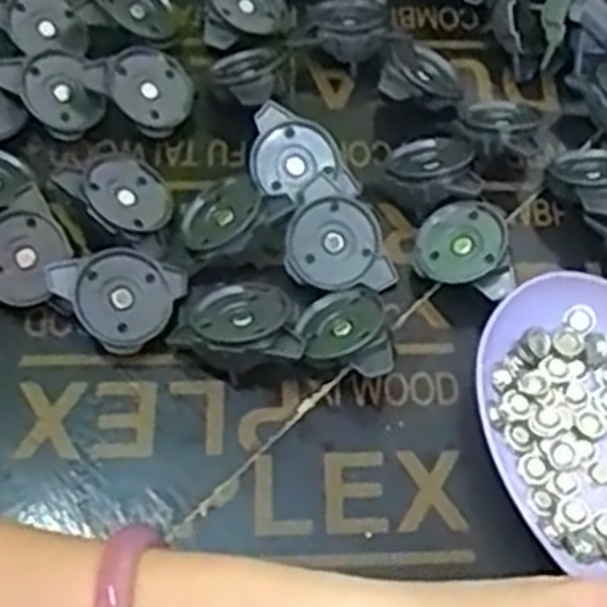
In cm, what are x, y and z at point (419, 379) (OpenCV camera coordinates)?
(5.3, 3.5, 44.6)

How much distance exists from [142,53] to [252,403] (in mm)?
192

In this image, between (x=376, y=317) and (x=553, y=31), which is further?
(x=553, y=31)

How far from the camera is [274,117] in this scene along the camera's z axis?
1.581 ft

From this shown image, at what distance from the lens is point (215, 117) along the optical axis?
1.688ft

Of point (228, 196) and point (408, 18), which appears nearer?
point (228, 196)

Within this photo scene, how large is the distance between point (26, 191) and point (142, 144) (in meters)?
0.070

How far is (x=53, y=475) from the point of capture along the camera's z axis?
41.8 cm

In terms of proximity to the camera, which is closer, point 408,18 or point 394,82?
point 394,82

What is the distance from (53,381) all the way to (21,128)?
0.138m

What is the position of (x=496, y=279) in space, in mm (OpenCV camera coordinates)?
(89, -11, 452)

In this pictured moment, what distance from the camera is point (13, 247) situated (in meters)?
0.454

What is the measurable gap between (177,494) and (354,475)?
76 millimetres

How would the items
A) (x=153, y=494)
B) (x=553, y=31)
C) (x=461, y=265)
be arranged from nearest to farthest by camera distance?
(x=153, y=494)
(x=461, y=265)
(x=553, y=31)

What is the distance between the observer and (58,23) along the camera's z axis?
0.533 meters

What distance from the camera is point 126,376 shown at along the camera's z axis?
0.443m

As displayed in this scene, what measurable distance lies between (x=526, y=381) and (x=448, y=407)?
1.44 inches

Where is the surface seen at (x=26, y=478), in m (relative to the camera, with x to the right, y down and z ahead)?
(-0.116, 0.074, 0.417)

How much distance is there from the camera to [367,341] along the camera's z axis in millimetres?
424

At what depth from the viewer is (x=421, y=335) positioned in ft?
1.505

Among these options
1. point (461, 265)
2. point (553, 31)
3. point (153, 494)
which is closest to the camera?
point (153, 494)

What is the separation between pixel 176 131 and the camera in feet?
1.671

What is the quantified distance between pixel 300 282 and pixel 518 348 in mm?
105
